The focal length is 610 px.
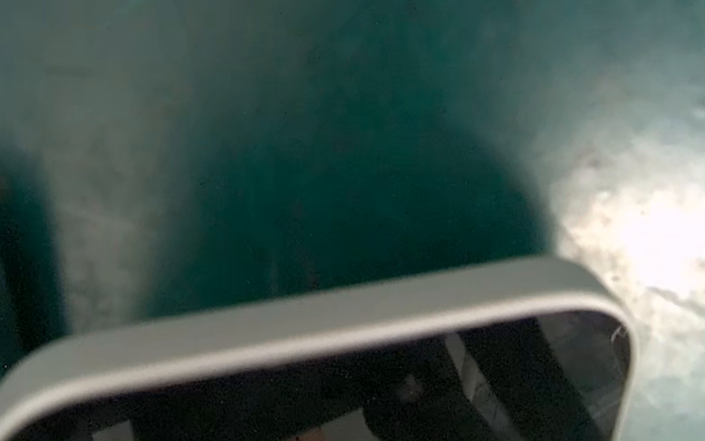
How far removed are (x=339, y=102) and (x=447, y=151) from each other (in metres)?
0.015

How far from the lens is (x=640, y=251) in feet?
0.281

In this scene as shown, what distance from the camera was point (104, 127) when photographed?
0.079 m

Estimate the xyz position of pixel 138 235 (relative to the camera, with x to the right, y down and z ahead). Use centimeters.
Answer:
(-3.1, 0.2, 8.6)

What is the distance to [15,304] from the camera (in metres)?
0.092

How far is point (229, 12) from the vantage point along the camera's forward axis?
0.072m

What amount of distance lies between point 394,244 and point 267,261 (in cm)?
1.8

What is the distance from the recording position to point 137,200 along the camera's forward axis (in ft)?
0.273

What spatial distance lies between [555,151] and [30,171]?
71 millimetres

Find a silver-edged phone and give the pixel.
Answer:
(310, 395)

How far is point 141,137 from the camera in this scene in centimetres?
7.9

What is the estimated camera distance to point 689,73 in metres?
0.074

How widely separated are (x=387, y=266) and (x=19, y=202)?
0.053m

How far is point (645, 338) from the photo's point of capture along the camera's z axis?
0.302 feet

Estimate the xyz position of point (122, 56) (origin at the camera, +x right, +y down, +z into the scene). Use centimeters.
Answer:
(-2.9, -2.0, 7.4)
